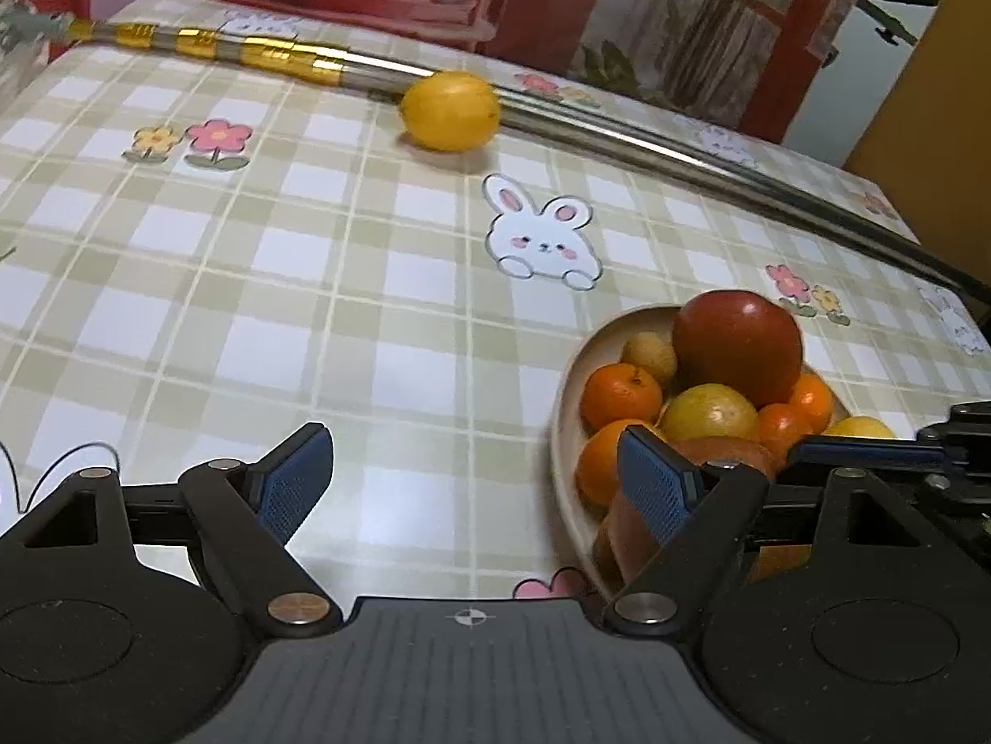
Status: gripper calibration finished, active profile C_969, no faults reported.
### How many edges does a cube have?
12 edges

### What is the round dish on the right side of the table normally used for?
It is normally used for holding or serving food.

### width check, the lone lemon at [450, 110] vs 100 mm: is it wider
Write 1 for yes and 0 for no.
0

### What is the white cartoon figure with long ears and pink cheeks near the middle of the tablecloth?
It is a printed picture of a bunny.

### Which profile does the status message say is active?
C_969

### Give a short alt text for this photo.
Robot gripper over a checked tablecloth with fruit

